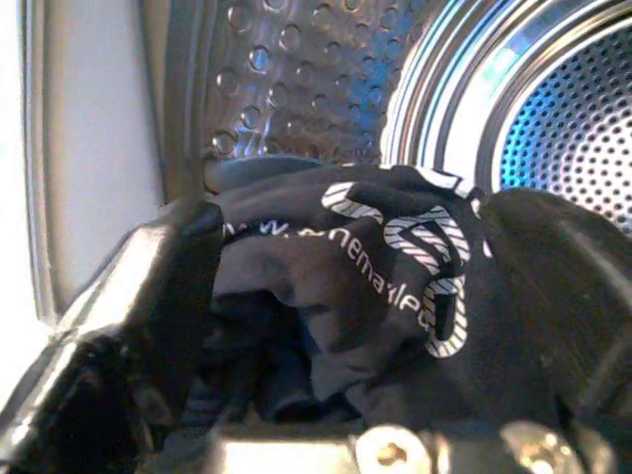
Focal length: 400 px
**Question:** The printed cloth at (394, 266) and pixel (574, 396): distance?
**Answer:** About 8.3 cm

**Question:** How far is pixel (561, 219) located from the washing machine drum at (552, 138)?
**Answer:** About 51.3 cm

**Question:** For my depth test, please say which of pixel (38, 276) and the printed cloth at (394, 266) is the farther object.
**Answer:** Pixel (38, 276)

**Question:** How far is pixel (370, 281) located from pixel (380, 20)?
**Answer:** About 40.0 cm

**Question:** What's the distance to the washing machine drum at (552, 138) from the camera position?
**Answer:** About 50.3 cm

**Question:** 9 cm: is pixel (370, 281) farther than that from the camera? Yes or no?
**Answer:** Yes

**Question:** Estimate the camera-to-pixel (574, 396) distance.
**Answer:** About 6.6 cm

